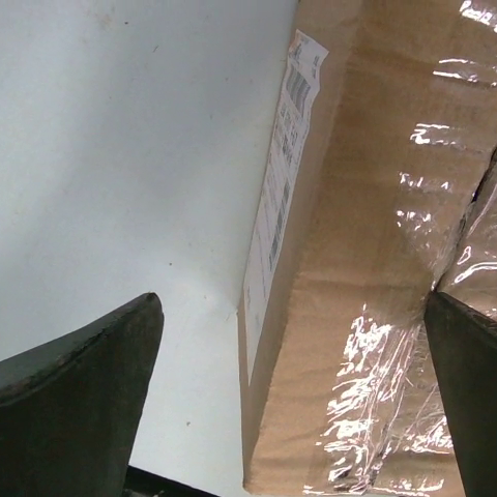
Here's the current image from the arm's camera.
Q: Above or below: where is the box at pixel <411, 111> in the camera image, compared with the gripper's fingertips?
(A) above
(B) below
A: A
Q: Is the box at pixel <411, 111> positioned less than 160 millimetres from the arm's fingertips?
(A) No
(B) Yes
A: B
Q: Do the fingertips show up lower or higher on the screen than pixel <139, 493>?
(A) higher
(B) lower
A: A
